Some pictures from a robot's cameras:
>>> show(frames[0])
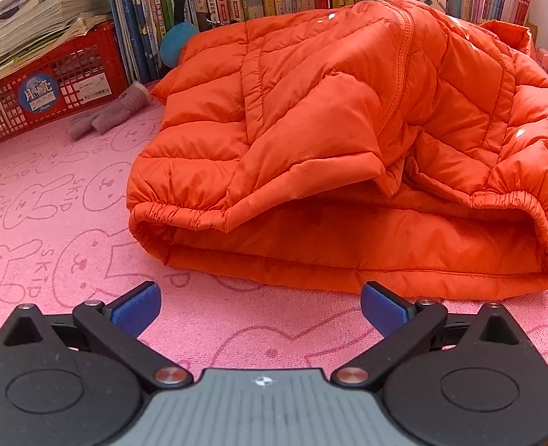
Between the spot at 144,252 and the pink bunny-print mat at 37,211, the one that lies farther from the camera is the pink bunny-print mat at 37,211.
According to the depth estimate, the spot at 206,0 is sixteen inches from the camera.
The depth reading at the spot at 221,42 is eleven inches.
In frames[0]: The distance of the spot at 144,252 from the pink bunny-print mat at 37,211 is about seven inches.
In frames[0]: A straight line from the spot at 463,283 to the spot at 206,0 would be twenty-one inches long.
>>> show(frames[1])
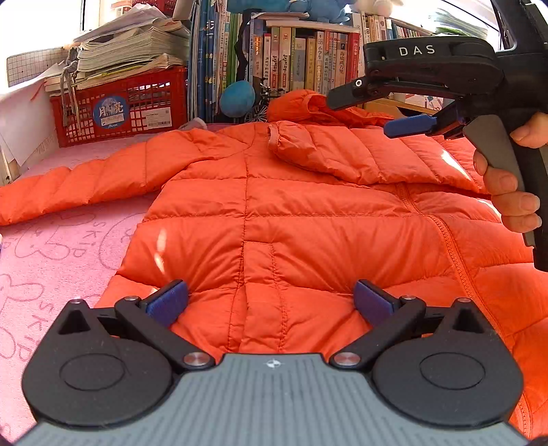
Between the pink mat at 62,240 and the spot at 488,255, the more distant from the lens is the pink mat at 62,240.
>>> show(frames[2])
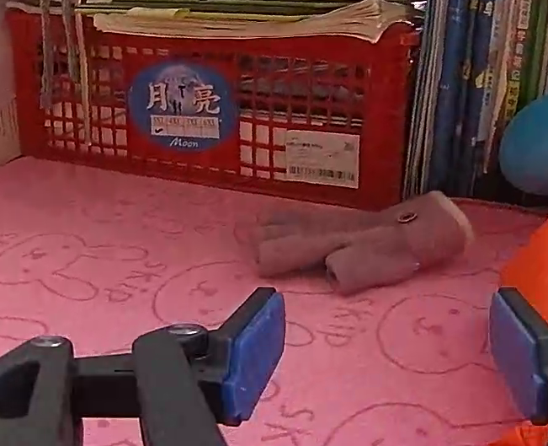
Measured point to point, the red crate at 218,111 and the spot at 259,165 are two inches apart.
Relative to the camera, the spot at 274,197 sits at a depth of nineteen inches.
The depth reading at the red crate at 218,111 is twenty inches.
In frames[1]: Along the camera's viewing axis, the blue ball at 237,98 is eighteen inches out.
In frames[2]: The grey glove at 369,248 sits fifteen inches from the camera.
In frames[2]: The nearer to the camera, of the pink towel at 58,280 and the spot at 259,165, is the pink towel at 58,280.
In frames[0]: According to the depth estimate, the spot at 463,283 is seven inches from the camera.
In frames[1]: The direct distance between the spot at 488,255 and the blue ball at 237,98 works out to eighteen inches.
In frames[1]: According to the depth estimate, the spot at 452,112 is six inches from the camera.
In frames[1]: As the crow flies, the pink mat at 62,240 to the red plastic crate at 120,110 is sixteen inches.
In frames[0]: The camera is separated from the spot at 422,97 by eight inches.
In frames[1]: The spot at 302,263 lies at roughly six inches from the camera.
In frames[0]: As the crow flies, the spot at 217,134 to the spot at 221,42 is six inches.
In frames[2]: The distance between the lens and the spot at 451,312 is fourteen inches.
